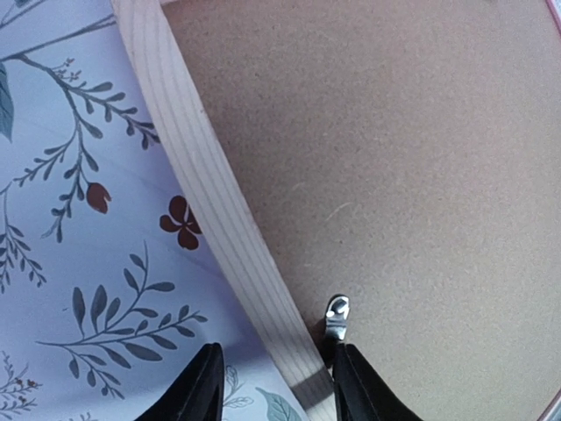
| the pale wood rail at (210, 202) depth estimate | 9 cm |
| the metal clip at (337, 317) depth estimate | 11 cm |
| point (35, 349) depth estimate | 8 cm |
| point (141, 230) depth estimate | 9 cm |
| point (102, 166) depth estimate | 9 cm |
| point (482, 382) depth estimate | 14 cm |
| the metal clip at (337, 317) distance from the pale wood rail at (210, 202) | 7 cm |
